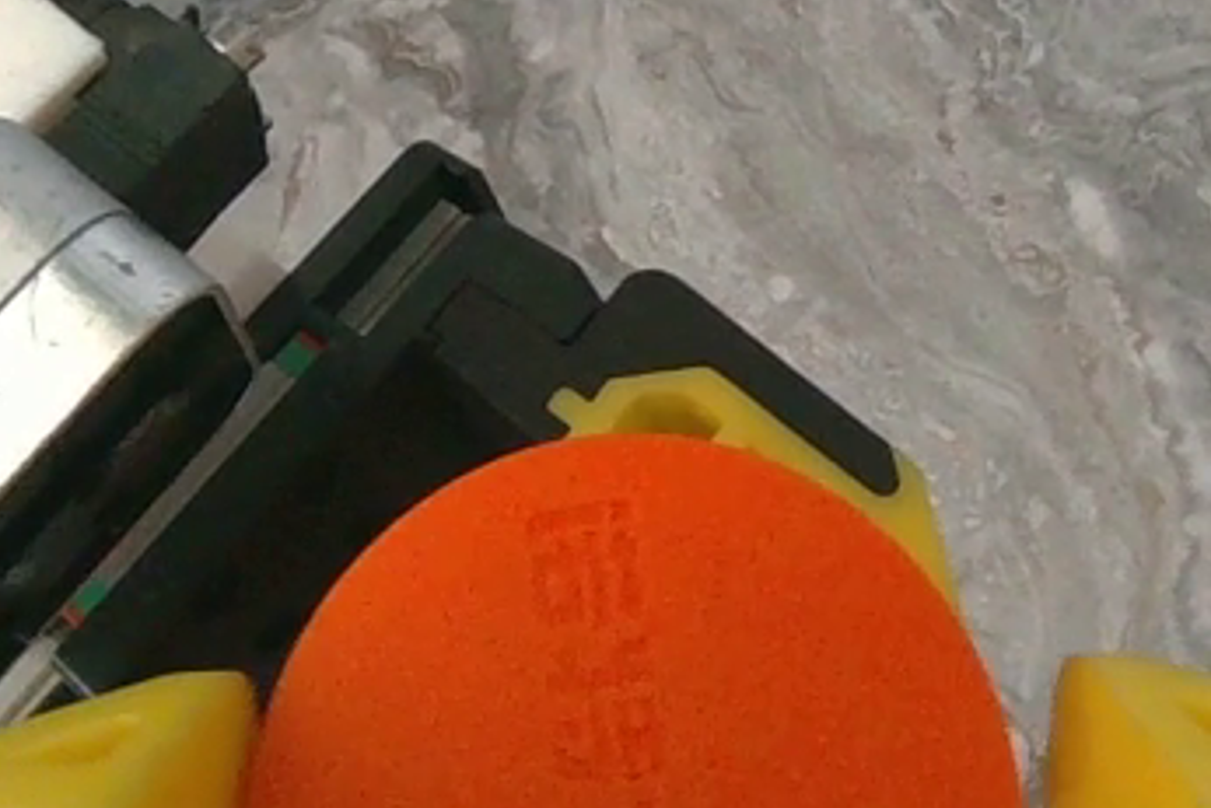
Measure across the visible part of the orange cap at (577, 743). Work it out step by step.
True size ≈ 4.7 cm
Edges: (257, 743), (1009, 743)
Apparent size = 1009 - 257 = 752 px
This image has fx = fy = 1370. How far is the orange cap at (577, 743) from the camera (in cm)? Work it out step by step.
Distance = focal length × true size / apparent size = 1370 × 4.7 / 752 = 8.6 cm
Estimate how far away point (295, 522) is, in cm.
15.8
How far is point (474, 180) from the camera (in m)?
0.174
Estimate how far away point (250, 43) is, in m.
0.717
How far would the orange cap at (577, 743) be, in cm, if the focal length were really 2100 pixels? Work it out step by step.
Distance = focal length × true size / apparent size = 2100 × 4.7 / 752 = 13.1 cm
